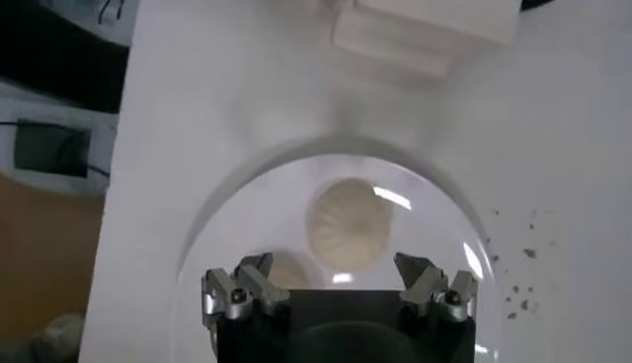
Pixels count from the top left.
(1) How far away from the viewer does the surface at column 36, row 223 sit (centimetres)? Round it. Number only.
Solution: 96
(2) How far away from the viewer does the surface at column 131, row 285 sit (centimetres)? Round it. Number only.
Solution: 31
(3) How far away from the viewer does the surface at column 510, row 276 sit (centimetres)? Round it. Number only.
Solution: 35
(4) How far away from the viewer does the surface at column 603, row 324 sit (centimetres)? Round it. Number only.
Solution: 35
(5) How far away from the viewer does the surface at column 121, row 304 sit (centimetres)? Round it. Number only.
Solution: 30
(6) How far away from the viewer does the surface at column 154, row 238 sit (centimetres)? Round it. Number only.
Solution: 31
